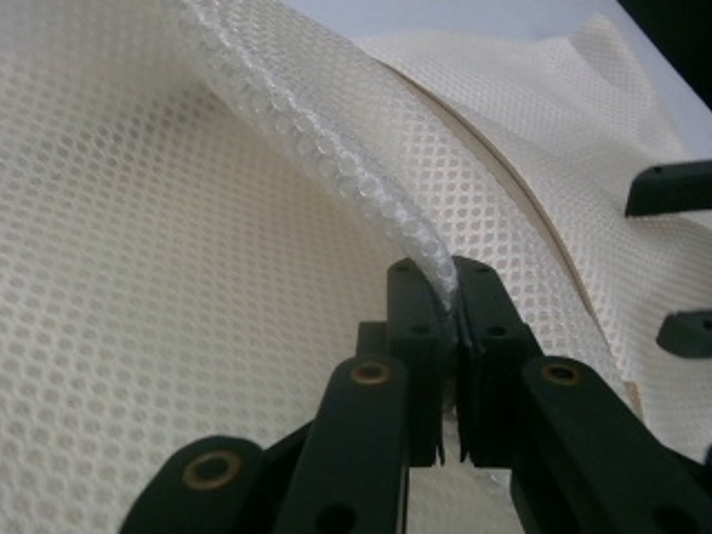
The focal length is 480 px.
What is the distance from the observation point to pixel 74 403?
109 mm

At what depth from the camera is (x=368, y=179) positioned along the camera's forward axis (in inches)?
3.86

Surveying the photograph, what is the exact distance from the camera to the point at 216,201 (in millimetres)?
175

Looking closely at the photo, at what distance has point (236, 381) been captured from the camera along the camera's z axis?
5.49 inches

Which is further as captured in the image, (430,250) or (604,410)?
(430,250)

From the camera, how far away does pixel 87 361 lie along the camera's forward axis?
119mm

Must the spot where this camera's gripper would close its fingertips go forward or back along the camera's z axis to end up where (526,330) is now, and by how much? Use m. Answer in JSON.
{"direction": "back", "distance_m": 0.037}

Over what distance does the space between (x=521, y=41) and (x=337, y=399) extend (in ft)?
1.11

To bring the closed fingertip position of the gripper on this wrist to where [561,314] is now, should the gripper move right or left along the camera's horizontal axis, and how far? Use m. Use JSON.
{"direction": "right", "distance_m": 0.033}

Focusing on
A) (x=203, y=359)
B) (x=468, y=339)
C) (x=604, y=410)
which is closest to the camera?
(x=604, y=410)

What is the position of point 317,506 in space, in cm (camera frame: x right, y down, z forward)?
(-0.4, 2.5, 5.0)

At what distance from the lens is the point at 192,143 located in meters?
0.18

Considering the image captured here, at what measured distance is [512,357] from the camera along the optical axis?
0.07m

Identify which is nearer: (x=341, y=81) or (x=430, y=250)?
(x=430, y=250)

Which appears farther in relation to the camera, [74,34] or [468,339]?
[74,34]

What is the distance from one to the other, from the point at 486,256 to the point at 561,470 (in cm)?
7.6

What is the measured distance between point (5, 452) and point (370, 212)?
0.280 ft

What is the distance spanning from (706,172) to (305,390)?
0.620 feet

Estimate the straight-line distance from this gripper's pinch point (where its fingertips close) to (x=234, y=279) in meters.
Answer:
0.08

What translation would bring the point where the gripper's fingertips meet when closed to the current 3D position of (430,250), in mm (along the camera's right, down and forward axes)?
(-3, -11, -16)

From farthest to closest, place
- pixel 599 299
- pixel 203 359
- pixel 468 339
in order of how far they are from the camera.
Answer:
pixel 599 299, pixel 203 359, pixel 468 339

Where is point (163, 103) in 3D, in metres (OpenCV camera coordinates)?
(-0.067, -0.057, 0.173)

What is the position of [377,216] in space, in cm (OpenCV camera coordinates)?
(0.4, -1.0, 9.8)

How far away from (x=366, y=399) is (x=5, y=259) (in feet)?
0.36

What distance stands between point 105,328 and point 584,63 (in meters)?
0.35

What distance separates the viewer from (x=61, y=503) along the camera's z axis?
0.322 feet

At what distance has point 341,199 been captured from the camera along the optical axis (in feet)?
0.33
